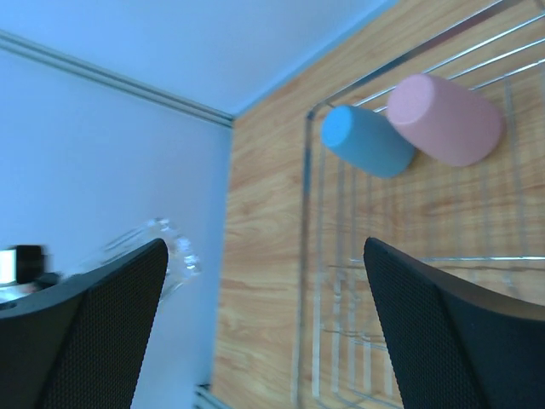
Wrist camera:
Operator: If I poke the left side of the pink cup at (444, 118), as seen in the image, does it move closer to the blue cup at (356, 134)?
Robot: no
Operator: Would pushing the pink cup at (444, 118) to the right, as seen from the camera, move it toward the blue cup at (356, 134)?
Robot: no
